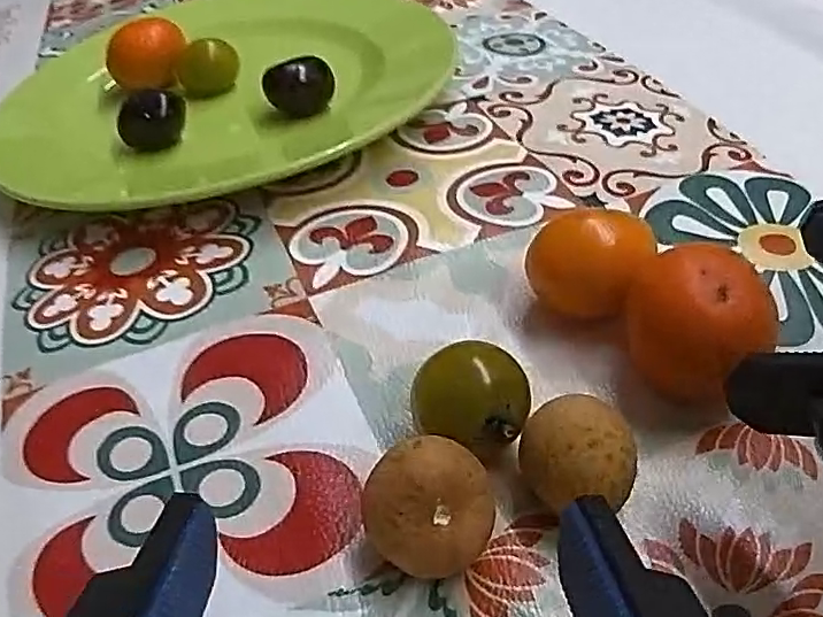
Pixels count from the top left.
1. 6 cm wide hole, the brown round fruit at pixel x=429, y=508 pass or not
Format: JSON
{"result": true}
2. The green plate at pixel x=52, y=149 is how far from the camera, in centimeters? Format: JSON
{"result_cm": 27.0}
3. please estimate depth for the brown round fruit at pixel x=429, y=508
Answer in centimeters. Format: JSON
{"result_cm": 13.0}
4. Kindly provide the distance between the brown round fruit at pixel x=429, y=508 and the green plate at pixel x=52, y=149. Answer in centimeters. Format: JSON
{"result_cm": 23.2}
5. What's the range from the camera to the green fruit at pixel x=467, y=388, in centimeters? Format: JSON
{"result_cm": 15.1}
